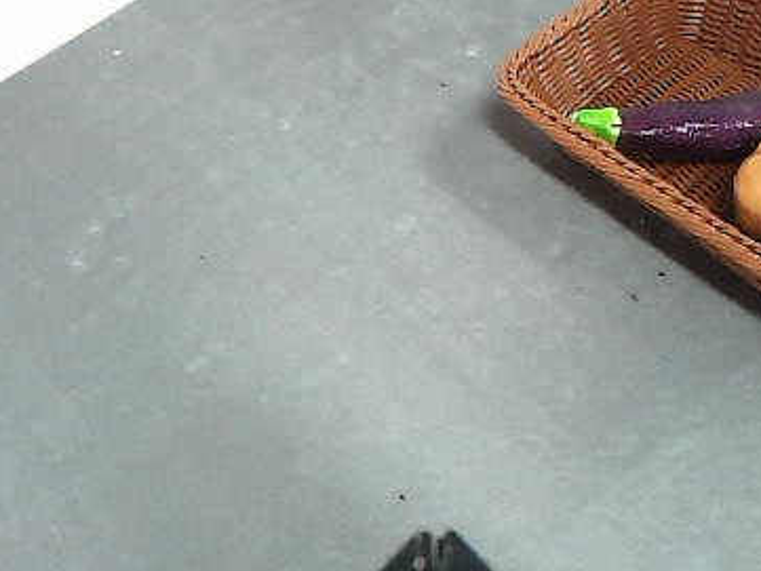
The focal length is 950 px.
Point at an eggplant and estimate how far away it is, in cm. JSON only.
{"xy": [717, 127], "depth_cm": 59.6}
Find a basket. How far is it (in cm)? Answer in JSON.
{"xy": [694, 22], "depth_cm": 68.6}
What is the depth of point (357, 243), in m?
0.646
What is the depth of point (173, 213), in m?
0.684
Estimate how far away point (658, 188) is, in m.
0.564
